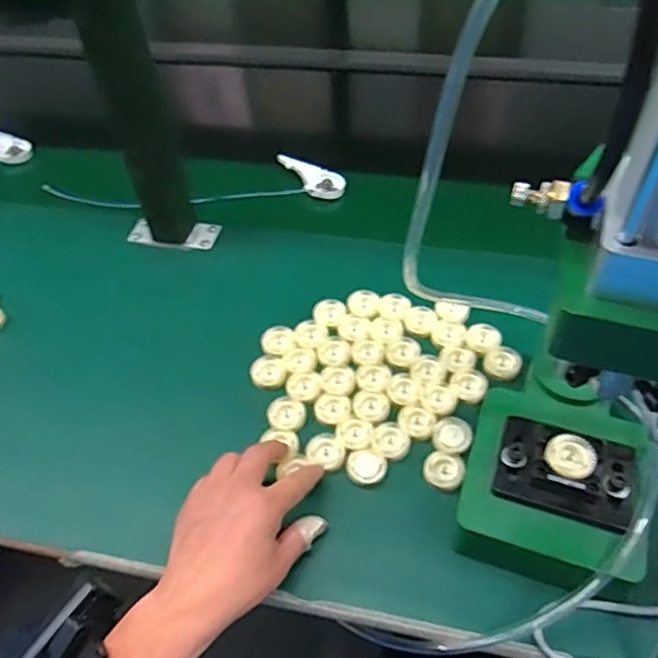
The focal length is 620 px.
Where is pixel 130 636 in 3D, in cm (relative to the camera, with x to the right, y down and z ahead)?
(-12.4, 19.1, 38.4)

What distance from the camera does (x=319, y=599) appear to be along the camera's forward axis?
0.448 metres

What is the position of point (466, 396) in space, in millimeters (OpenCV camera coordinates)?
(122, 60, 544)

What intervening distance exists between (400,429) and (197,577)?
20.8 centimetres

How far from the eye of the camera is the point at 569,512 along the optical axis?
0.432 meters

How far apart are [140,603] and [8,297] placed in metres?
0.406

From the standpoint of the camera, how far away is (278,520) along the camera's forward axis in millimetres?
422

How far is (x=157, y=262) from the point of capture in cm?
70.1

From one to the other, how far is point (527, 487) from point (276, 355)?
0.831 feet

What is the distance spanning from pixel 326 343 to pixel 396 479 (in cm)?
14.9

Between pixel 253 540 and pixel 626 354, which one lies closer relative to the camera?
pixel 626 354

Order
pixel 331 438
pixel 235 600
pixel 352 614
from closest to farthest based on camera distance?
pixel 235 600, pixel 352 614, pixel 331 438

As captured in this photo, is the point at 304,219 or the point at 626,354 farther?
the point at 304,219

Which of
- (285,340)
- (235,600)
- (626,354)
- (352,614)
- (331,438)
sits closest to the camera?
(626,354)

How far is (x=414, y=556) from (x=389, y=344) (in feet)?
0.642

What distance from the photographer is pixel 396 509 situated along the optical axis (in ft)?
1.612

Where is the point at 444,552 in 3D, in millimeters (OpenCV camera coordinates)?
(88, 172, 472)

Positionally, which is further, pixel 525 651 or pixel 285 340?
pixel 285 340

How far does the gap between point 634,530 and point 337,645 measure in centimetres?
86.5

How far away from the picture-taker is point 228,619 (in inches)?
15.44

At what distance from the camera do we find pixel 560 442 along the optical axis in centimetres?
44.0

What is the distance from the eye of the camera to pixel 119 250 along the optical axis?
70.3 centimetres

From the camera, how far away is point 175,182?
0.701 meters
